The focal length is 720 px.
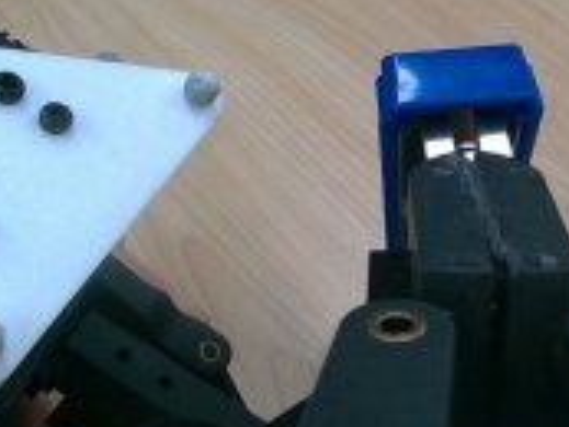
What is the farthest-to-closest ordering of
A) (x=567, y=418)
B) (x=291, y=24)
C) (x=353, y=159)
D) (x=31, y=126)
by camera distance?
(x=291, y=24), (x=353, y=159), (x=31, y=126), (x=567, y=418)

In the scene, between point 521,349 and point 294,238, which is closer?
point 521,349

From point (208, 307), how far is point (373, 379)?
186mm

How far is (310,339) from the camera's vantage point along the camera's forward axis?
23.2 centimetres

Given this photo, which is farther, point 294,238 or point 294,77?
point 294,77

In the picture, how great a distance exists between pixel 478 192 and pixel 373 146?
19.7 cm

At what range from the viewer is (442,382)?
0.202 ft

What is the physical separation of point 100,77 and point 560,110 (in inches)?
9.01

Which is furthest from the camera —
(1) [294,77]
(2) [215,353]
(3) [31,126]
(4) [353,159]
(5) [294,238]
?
(1) [294,77]

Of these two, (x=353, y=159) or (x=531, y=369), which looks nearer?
(x=531, y=369)

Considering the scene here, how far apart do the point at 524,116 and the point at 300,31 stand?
23.6cm

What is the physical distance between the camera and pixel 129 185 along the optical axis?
103mm

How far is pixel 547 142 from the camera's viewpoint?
0.901 feet

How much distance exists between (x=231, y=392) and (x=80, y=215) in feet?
0.265

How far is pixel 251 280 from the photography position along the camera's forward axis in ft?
0.823

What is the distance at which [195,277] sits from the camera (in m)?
0.255

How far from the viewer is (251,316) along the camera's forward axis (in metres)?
0.241

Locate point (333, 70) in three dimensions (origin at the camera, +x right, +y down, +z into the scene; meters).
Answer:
(0.023, -0.065, 0.322)

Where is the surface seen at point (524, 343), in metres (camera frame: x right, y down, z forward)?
(0.026, 0.014, 0.075)

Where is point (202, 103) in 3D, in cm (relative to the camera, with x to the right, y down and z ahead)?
(-1.2, -1.7, 11.5)

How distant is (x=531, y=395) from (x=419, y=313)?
18mm

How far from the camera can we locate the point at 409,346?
0.067 m

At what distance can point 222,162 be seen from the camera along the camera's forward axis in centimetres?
29.1
